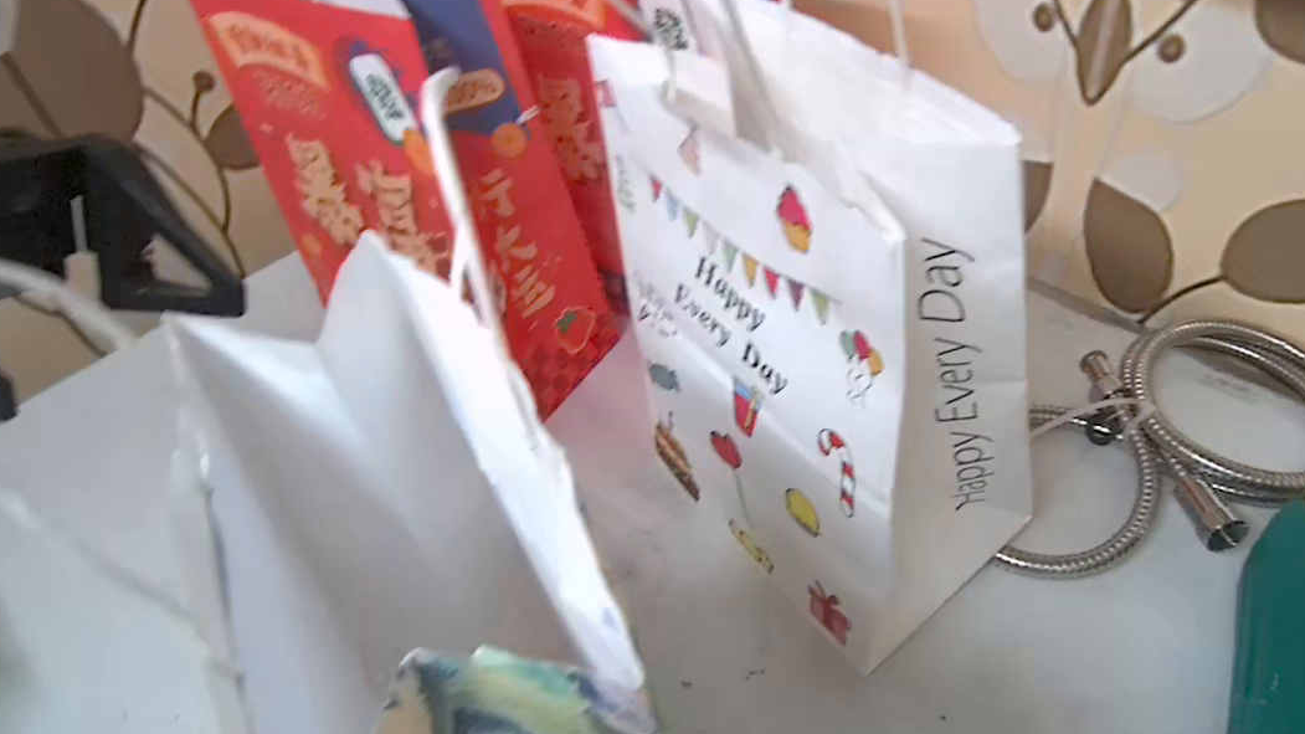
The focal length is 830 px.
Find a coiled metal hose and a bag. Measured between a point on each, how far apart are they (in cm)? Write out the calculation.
Coiled metal hose: pixel (1192, 470), depth ≈ 50.9 cm
Bag: pixel (820, 185), depth ≈ 28.4 cm
Gap in the image plane ≈ 26.5 cm
Depth gap = 50.9 − 28.4 = 22.5 cm
Total distance = √(gap in the image plane² + depth gap²) = √(26.5² + 22.5²) = 34.8 cm
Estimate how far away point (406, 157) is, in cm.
47.3
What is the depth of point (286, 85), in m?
0.497
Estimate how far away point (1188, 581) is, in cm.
47.3
